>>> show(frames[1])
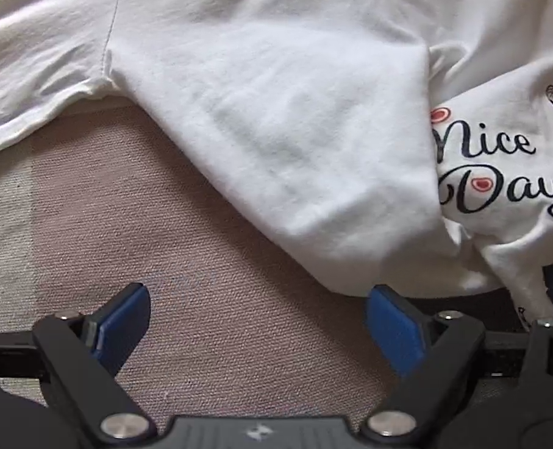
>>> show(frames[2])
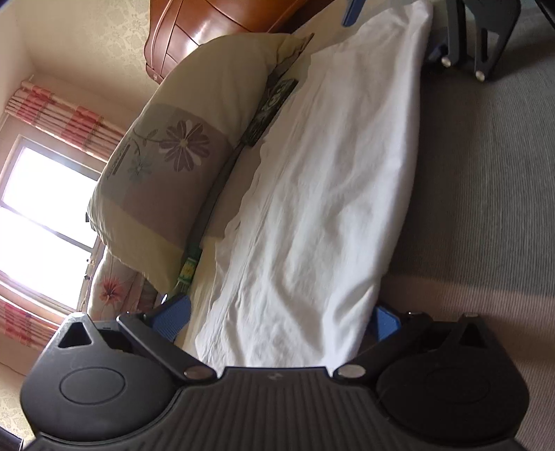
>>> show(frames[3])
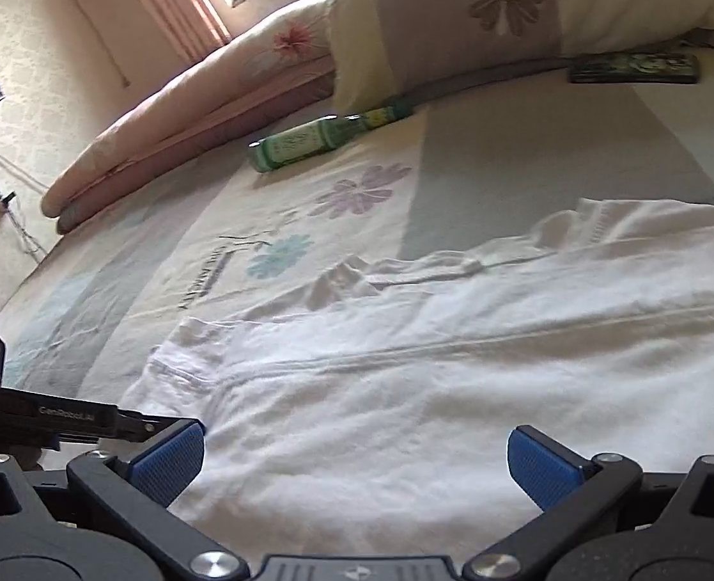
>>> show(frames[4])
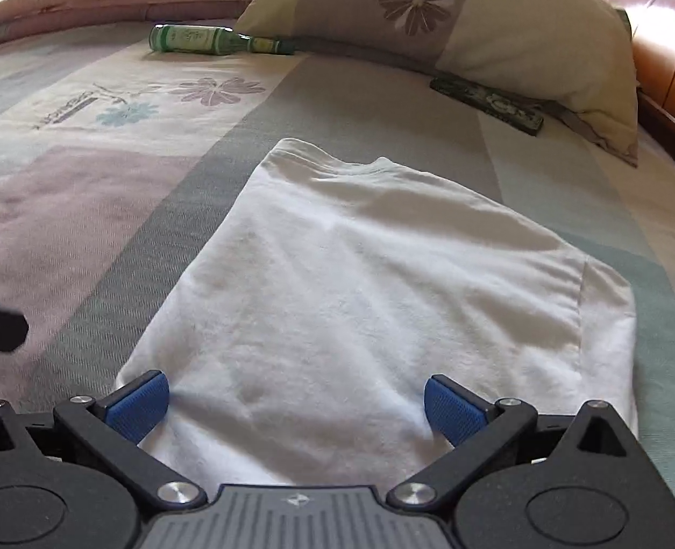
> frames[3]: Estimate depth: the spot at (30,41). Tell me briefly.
178.3 cm, roughly.
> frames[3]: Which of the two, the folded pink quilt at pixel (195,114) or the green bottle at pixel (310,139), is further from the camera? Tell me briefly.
Farther: the folded pink quilt
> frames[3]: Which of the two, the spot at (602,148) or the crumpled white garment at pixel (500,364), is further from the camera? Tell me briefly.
The spot at (602,148) is further away.
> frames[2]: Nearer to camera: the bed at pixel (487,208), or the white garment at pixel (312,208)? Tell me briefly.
The bed.
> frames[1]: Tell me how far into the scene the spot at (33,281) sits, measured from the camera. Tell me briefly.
Maybe 18.7 cm.
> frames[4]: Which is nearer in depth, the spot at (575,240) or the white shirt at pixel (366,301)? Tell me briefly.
The nearer one is the white shirt at pixel (366,301).
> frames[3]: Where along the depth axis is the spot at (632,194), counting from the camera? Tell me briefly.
Looks like 28.8 cm.
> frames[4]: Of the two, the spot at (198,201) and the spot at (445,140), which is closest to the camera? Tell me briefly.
The spot at (198,201) is nearer the lens.
